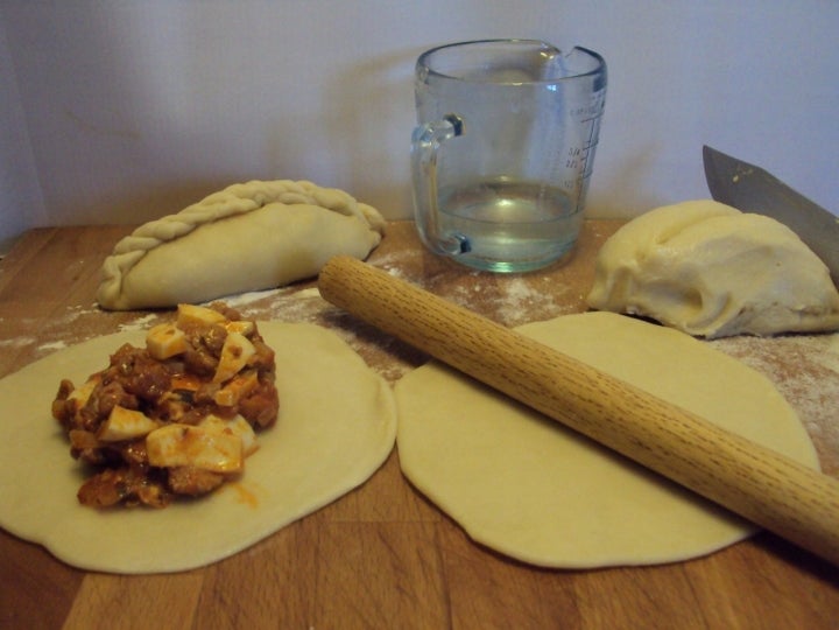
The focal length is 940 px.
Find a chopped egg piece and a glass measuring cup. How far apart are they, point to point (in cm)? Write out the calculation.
Chopped egg piece: pixel (196, 448), depth ≈ 28.7 cm
Glass measuring cup: pixel (505, 149), depth ≈ 43.3 cm
Gap across the image ≈ 15.8 cm
Depth gap = 43.3 - 28.7 = 14.6 cm
Distance = √(gap across the image² + depth gap²) = √(15.8² + 14.6²) = 21.5 cm
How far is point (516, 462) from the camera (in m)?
0.301
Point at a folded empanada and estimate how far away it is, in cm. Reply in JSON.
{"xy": [237, 245], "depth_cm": 38.6}
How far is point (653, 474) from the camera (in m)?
0.297
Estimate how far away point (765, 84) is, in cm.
43.8
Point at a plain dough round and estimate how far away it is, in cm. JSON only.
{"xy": [570, 470], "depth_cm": 29.9}
